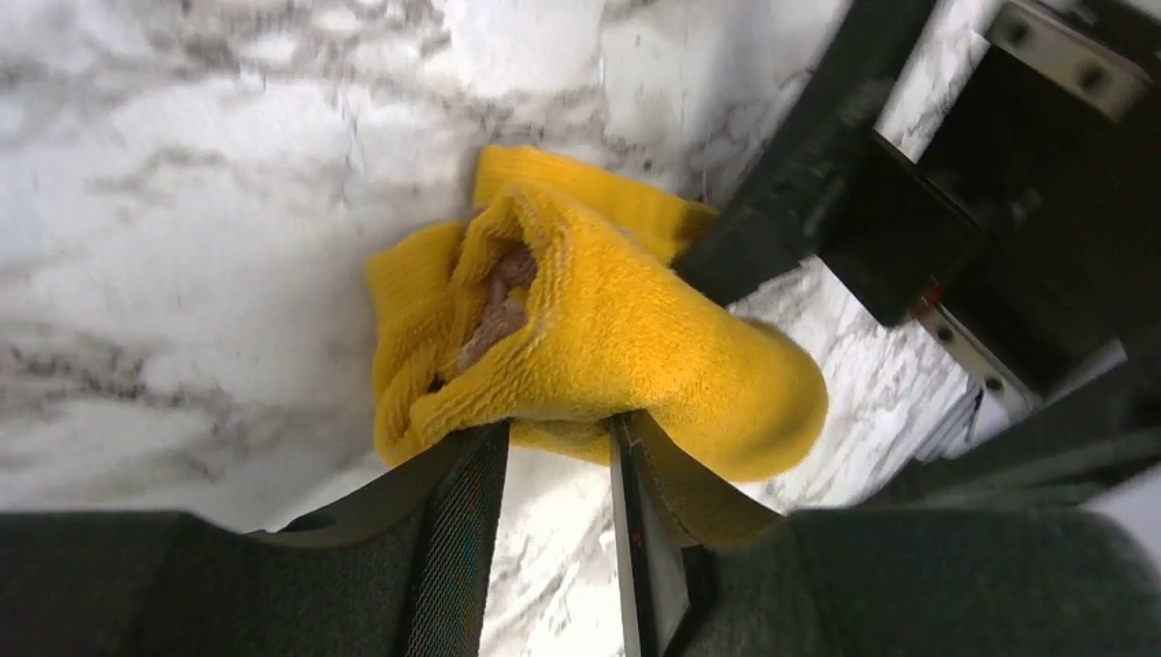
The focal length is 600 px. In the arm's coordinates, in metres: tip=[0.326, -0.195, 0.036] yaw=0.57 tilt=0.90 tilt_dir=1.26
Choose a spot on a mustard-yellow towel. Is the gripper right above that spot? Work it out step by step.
Mustard-yellow towel: at (622, 345)
Where the gripper would land: (557, 409)
Gap right in the image ≈ 0.000 m
Gap up in the image ≈ 0.024 m
Image right, in the arm's axes = (cos(yaw), sin(yaw)) = (cos(0.57), sin(0.57)) = (0.842, 0.540)
Image up, in the arm's axes = (-sin(yaw), cos(yaw)) = (-0.540, 0.842)
Move = gap right · image right + gap up · image up = 0.000 · (0.842, 0.540) + 0.024 · (-0.540, 0.842) = (-0.013, 0.020) m
Goal = tip + move = (0.326, -0.195) + (-0.013, 0.020) = (0.313, -0.175) m
Length of the move = √((-0.013)² + 0.020²) = 0.024 m
Lined up (within 0.02 m)? 0.024 ≥ 0.02, so no
